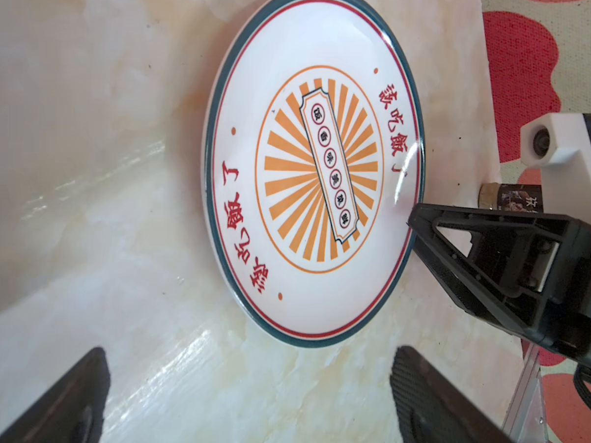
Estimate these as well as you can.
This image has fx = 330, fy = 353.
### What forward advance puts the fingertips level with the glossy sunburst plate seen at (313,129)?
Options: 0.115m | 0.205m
0.115m

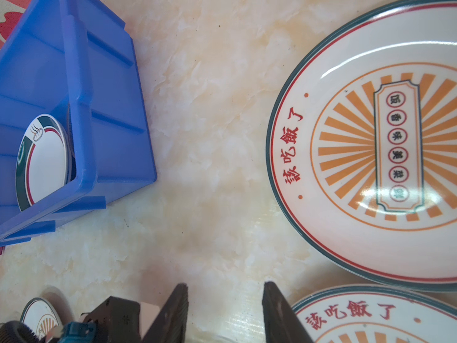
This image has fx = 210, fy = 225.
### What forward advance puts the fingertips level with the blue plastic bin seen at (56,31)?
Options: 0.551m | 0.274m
0.274m

